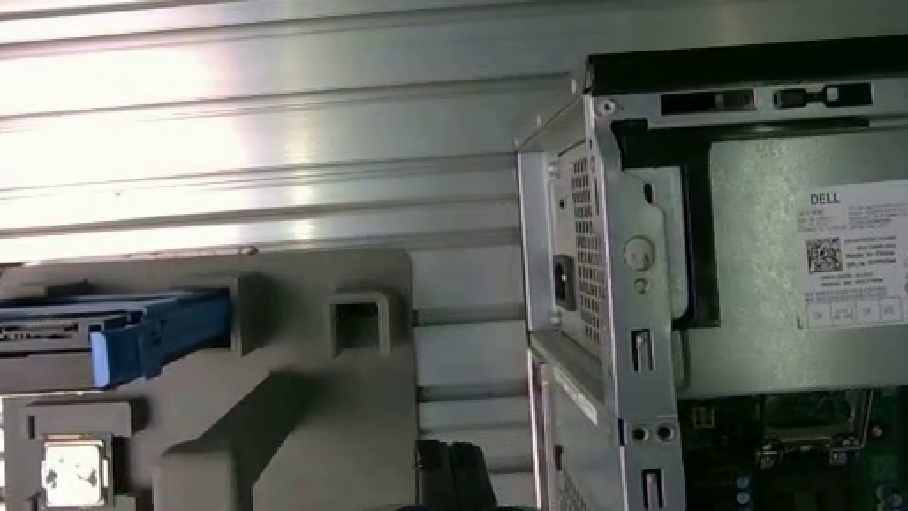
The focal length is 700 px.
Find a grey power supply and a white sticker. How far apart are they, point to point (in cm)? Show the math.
Grey power supply: pixel (832, 301), depth ≈ 20.5 cm
White sticker: pixel (885, 255), depth ≈ 20.5 cm
Difference across the image ≈ 2.1 cm
Depth difference = 20.5 − 20.5 = 0.0 cm
Distance = √(difference across the image² + depth difference²) = √(2.1² + 0.0²) = 2.1 cm
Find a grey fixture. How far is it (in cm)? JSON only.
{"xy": [287, 407], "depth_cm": 34.1}
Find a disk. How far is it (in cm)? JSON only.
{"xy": [39, 342], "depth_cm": 21.6}
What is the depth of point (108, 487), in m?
0.35
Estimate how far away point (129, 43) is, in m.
0.38
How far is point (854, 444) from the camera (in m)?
0.34
